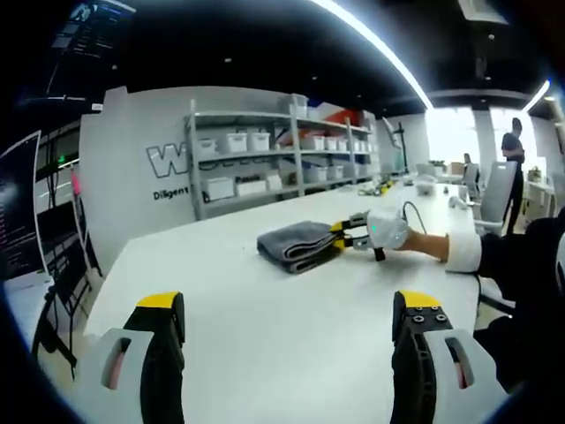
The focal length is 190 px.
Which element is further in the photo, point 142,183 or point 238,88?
point 238,88

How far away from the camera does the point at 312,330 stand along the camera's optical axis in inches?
8.79

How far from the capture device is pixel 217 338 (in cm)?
21.3

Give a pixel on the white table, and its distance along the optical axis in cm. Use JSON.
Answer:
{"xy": [265, 352], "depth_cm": 19.0}

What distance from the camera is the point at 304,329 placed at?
0.750ft

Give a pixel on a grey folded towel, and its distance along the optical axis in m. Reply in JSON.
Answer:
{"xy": [296, 241], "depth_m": 0.423}

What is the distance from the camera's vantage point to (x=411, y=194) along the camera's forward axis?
1057 millimetres

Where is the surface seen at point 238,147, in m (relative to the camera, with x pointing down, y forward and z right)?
(-0.775, 2.181, -0.589)

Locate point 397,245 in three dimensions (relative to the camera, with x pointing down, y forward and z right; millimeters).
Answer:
(62, 284, 197)

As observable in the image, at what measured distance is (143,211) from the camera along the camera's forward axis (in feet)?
6.74

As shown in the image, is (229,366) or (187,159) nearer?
(229,366)

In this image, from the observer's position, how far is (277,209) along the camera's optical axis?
1.06 metres

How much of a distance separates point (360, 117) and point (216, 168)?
430.3 centimetres

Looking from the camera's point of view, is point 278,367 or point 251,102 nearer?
point 278,367

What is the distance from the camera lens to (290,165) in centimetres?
350.1

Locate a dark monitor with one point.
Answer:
(17, 222)

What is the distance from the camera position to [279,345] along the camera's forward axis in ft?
0.66

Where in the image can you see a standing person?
(512, 150)

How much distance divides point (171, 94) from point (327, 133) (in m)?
3.35

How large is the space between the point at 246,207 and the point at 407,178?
238.4 cm

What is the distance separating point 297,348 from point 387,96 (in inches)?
210.22
